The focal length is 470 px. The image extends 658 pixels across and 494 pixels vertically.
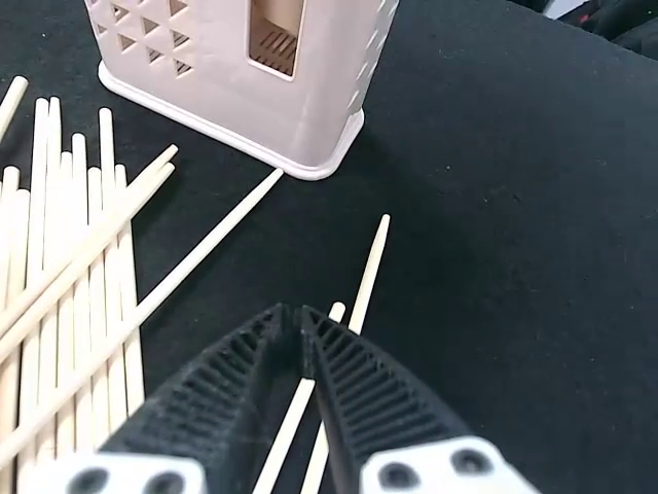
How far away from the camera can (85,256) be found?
0.632 feet

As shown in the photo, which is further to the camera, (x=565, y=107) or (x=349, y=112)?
(x=565, y=107)

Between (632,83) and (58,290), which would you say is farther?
(632,83)

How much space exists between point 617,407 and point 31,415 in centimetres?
22.6

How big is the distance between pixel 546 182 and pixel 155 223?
0.200 m

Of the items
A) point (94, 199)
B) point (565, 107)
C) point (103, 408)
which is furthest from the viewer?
point (565, 107)

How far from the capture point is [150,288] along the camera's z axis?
191 millimetres

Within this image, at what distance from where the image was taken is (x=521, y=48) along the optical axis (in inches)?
12.14

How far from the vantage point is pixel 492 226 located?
0.231m

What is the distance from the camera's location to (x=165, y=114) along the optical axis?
234 mm

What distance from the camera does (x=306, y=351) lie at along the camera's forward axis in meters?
0.121

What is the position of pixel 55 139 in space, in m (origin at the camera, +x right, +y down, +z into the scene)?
(-0.124, -0.047, 0.217)

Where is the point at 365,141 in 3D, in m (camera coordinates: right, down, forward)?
(0.022, -0.052, 0.246)

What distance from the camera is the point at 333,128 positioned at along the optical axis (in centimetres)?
20.8

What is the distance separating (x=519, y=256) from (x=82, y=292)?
7.64 inches

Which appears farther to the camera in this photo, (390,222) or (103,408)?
(390,222)

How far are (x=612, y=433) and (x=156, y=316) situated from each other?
7.49 inches

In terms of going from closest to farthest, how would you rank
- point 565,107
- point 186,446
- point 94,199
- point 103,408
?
point 186,446, point 103,408, point 94,199, point 565,107

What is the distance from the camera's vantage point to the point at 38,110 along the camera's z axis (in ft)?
0.735

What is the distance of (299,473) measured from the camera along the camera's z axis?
0.548ft

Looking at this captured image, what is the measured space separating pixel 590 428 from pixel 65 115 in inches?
10.70

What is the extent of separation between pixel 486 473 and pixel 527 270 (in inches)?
6.46

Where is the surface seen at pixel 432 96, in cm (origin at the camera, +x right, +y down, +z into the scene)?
(6.3, -8.3, 27.2)
